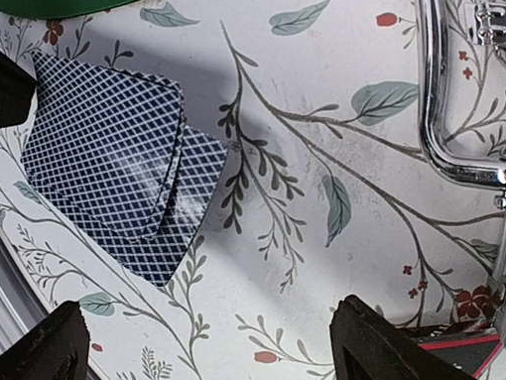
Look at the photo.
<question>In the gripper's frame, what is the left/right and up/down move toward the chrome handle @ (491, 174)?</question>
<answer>83 mm to the right and 48 mm up</answer>
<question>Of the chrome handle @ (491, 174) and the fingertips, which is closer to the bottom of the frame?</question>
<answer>the fingertips</answer>
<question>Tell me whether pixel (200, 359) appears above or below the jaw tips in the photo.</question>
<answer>below</answer>
